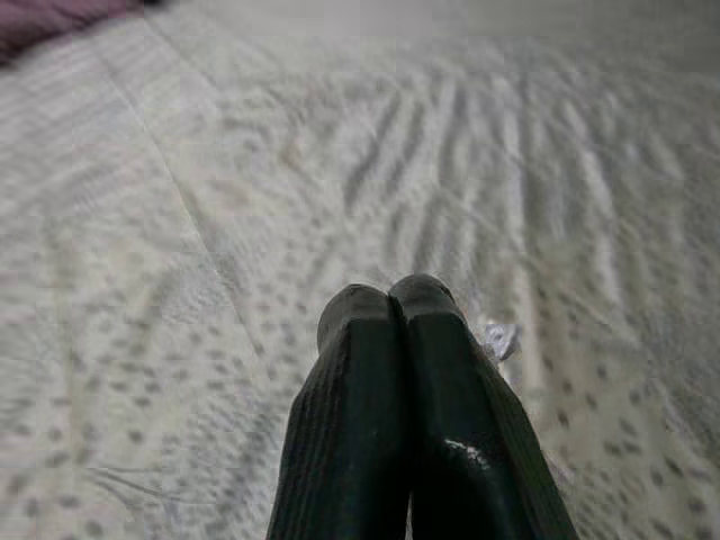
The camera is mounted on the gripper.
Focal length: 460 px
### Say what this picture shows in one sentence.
Two dark gripper fingers point over a wrinkled, spotted pale cloth with a small shiny scrap near their tips.

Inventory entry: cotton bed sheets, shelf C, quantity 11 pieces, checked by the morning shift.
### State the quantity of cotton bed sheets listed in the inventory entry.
The entry lists 11 pieces.

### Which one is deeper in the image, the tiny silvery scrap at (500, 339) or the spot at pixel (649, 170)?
the spot at pixel (649, 170)

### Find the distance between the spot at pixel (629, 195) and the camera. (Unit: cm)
Roughly 38.5cm.

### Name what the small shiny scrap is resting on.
A pale, spotted cloth.

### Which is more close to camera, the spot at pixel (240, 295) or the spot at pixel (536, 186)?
The spot at pixel (240, 295), it seems.

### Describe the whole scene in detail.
A wrinkled, pale cloth with dark spots fills most of the view, and much of it looks blurry. Two dark gripper fingers, held close together, reach in from the bottom, with a small shiny scrap just to the right of their tips. A purplish patch shows in the top left corner.

